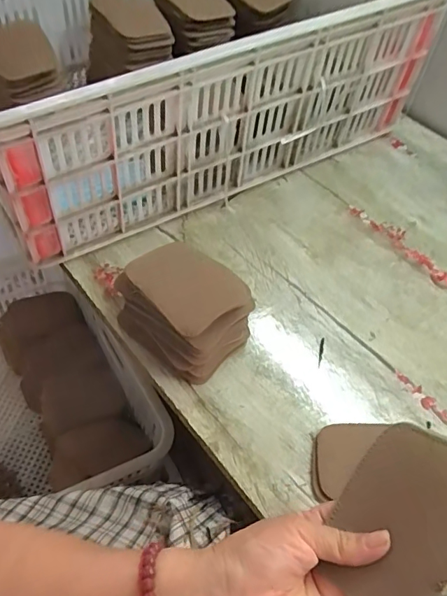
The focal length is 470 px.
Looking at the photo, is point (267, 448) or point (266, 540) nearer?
point (266, 540)

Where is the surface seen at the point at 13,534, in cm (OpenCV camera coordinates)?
(-13.8, 15.5, 27.0)

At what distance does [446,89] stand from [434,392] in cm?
75.7

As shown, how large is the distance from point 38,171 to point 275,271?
0.295m

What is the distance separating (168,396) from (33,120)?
0.285 meters

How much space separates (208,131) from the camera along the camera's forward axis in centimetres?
61.3

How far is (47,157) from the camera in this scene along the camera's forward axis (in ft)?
1.610

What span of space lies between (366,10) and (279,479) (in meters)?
0.538

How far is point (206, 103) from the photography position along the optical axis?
0.583 meters

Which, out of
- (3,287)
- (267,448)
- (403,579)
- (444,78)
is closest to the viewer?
(403,579)

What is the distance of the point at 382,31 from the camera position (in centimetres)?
68.6

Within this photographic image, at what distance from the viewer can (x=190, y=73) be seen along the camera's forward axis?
53.4 centimetres

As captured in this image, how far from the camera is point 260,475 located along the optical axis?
0.428 meters

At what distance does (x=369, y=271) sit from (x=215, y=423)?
29.2cm

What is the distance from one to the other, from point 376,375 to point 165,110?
0.360m

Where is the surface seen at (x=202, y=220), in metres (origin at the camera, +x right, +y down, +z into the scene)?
(-0.035, -0.092, 0.674)

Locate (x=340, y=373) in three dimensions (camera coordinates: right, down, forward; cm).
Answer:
(12.1, 8.9, 51.7)

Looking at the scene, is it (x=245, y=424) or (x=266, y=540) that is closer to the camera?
(x=266, y=540)

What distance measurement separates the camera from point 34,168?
0.485 m

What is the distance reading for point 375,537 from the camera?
10.90 inches

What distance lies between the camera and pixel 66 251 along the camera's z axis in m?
0.587

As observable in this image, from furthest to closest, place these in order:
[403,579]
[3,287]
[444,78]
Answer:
[444,78] > [3,287] > [403,579]

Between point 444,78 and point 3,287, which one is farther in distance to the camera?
point 444,78
